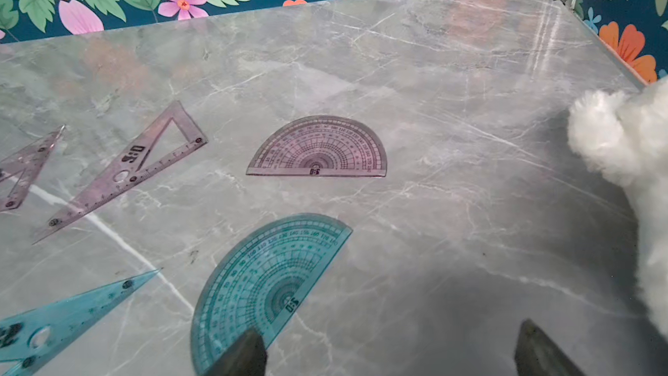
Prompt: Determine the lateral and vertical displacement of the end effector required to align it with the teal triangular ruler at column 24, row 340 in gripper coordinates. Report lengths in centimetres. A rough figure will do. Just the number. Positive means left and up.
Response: 19, -8

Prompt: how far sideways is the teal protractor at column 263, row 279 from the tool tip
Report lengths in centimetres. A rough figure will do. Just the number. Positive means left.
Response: 7

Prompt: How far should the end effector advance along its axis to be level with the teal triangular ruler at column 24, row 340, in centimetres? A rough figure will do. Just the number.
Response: 6

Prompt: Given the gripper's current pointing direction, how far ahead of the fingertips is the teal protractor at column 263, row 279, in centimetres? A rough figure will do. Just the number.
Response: 8

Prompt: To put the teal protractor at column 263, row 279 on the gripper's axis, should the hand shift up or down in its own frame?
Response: down

